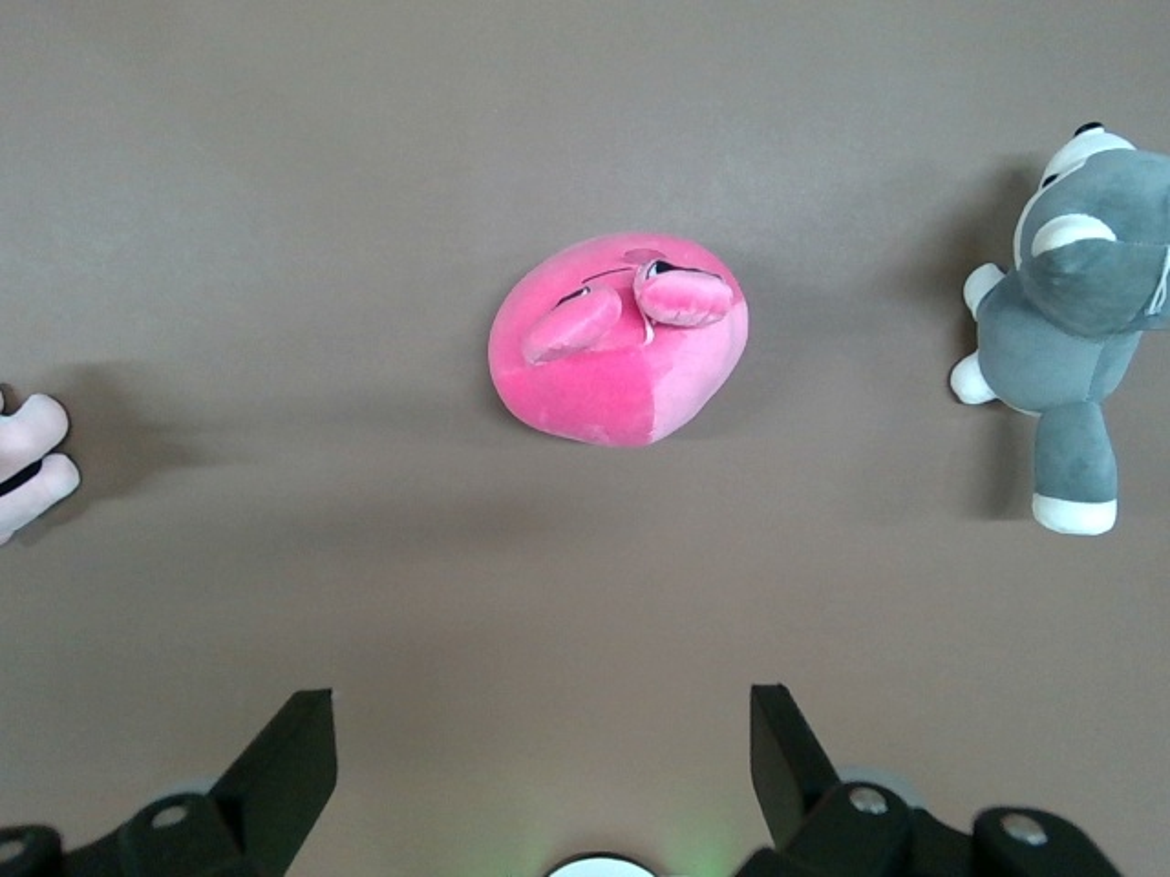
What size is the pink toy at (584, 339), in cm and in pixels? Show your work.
Real size ≈ 18.0 cm
Opposite edges: (490, 339), (744, 339)
Apparent size = 744 − 490 = 254 px
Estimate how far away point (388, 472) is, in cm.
61.5
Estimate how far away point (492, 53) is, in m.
0.54
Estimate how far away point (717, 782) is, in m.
0.67
